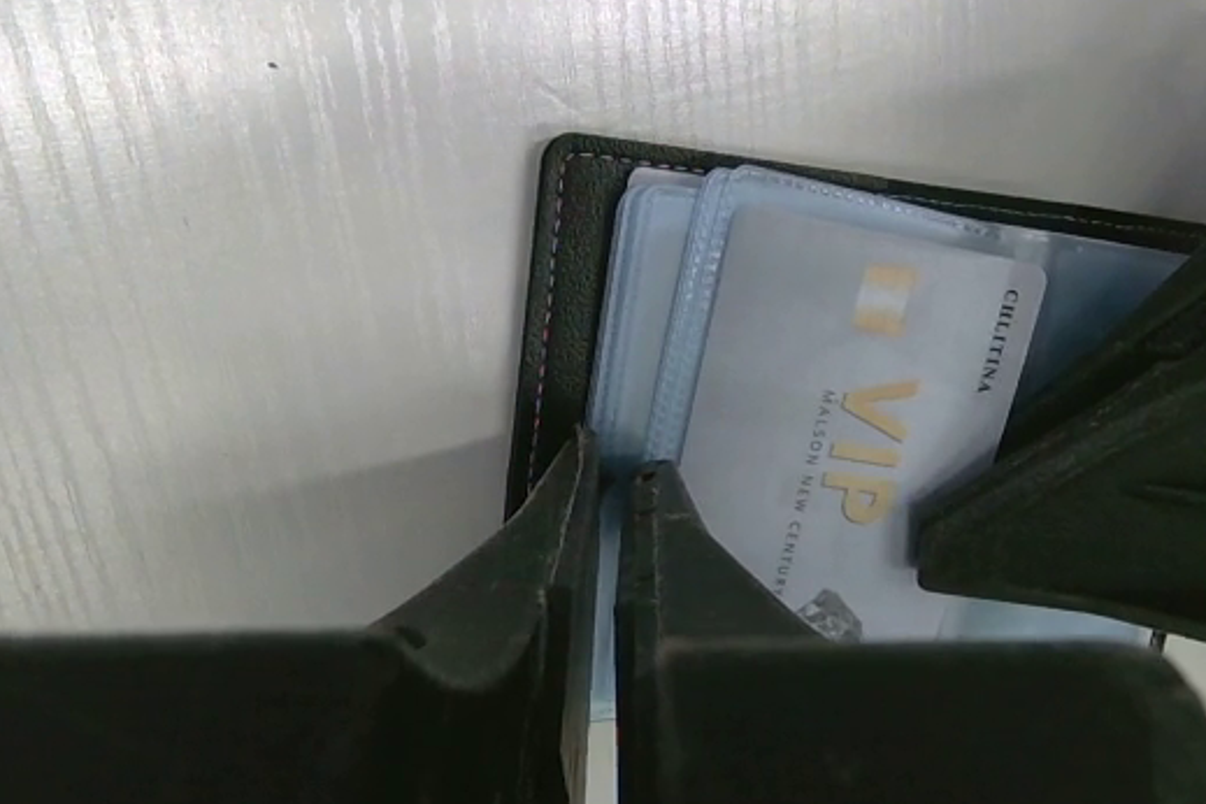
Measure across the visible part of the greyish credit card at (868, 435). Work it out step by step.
Actual span ~ 5.4 cm
Edges: (695, 397), (985, 462)
Apparent span = sqrt((985 - 695)**2 + (462 - 397)**2) = 297 px
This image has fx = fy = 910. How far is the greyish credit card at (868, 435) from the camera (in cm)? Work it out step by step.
Depth = focal length * actual span / apparent span = 910 * 5.4 / 297 = 16.5 cm
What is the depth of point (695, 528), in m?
0.11
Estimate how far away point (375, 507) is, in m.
0.15
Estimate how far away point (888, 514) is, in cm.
16.1
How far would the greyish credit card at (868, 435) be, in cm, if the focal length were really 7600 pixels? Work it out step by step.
Depth = focal length * actual span / apparent span = 7600 * 5.4 / 297 = 138.2 cm
